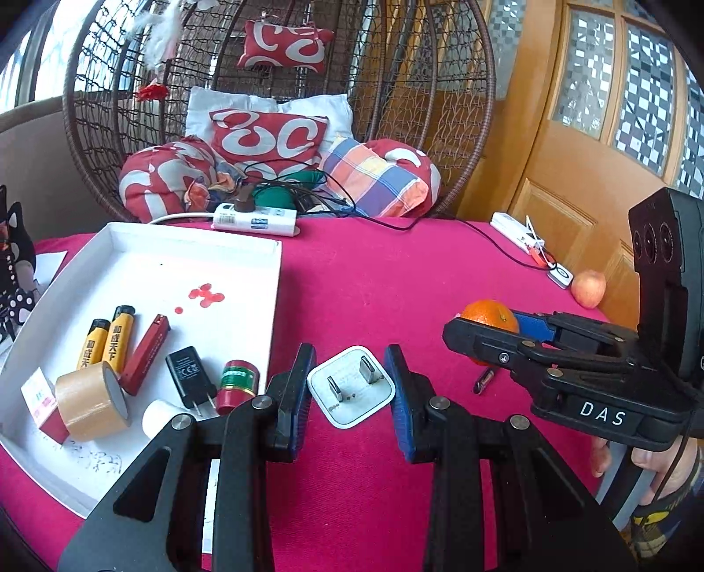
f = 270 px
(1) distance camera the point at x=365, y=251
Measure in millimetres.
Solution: 406 mm.
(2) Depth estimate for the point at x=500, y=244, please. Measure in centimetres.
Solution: 55.8 cm.
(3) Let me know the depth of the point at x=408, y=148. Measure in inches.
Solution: 21.8 in.
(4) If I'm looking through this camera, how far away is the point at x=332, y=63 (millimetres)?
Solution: 740 mm.
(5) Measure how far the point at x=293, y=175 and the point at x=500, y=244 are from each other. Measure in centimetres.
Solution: 55.6 cm.
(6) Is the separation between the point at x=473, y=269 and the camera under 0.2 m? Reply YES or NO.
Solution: NO.
